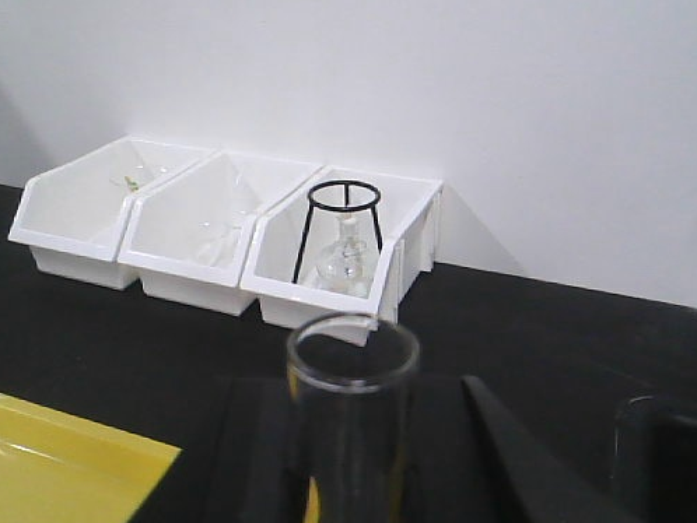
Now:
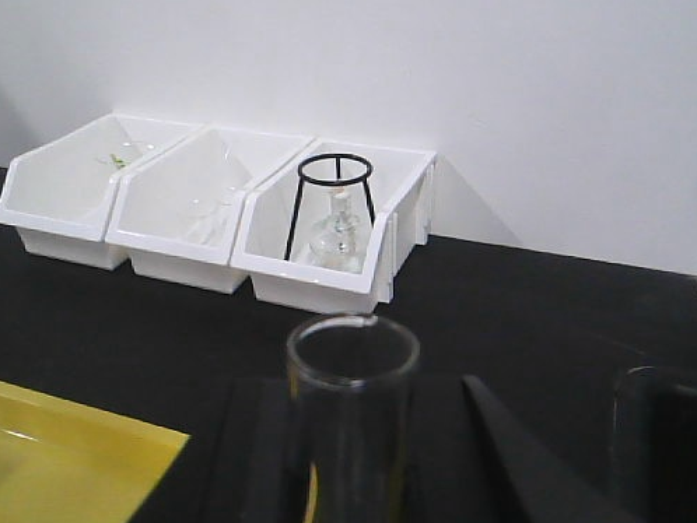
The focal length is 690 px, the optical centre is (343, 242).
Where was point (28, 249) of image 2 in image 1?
[40, 268]
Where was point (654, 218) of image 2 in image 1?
[656, 251]
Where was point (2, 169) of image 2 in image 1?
[17, 189]
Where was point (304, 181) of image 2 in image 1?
[313, 206]
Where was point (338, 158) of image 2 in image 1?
[346, 185]
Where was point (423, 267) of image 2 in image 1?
[428, 294]
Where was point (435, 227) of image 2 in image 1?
[441, 254]
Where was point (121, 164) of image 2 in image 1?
[134, 186]
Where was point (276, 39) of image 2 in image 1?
[289, 69]
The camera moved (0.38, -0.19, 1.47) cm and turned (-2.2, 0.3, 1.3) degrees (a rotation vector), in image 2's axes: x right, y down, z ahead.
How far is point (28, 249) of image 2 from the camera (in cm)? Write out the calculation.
Match in image 1: (40, 268)
Lens distortion: small
With the camera's turn undone = (40, 268) rotated by (2.2, -0.3, -1.3) degrees = (36, 248)
Parallax in x = 36 - 28 = 8 px, too small to triangulate
Estimated depth: about 85.7 cm
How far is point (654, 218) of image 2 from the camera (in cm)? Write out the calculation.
Match in image 1: (656, 251)
Lens distortion: small
With the camera's turn undone = (656, 251) rotated by (2.2, -0.3, -1.3) degrees = (652, 217)
Parallax in x = 652 - 654 = -2 px, too small to triangulate
Estimated depth: about 76.6 cm
